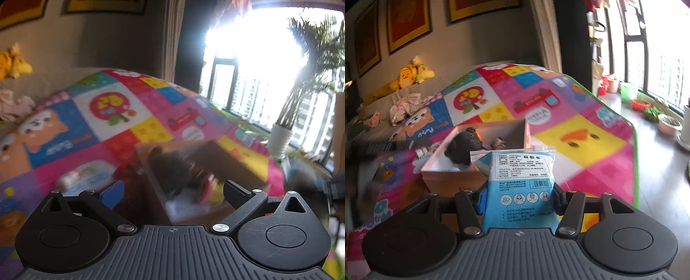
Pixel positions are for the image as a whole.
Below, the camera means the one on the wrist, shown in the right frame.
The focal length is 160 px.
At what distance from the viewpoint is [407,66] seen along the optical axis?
1.28m

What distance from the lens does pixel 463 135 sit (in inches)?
13.72

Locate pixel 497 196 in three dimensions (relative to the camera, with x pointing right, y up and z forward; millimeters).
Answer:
(-15, -36, 108)

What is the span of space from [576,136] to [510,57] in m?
1.19

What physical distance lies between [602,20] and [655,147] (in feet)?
9.94

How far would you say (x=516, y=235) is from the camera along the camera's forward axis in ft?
0.18

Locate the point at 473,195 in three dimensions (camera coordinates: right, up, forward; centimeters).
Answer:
(-3.0, -3.3, 9.8)

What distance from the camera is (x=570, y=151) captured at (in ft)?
1.21

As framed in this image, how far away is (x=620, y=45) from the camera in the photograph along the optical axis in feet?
7.58

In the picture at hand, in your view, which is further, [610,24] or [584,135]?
[610,24]

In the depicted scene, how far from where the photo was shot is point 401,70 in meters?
1.28

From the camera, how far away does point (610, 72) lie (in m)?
2.98

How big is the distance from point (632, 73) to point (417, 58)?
341.0 cm

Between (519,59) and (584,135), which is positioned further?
(519,59)

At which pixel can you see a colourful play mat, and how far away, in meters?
(571, 138), 0.425 meters

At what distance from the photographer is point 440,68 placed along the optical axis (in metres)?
1.35

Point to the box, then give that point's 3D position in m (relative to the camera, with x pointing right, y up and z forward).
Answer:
(448, 174), at (-0.121, -0.050, 0.253)

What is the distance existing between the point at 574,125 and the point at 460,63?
1.35 metres

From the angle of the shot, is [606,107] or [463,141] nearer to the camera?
[463,141]
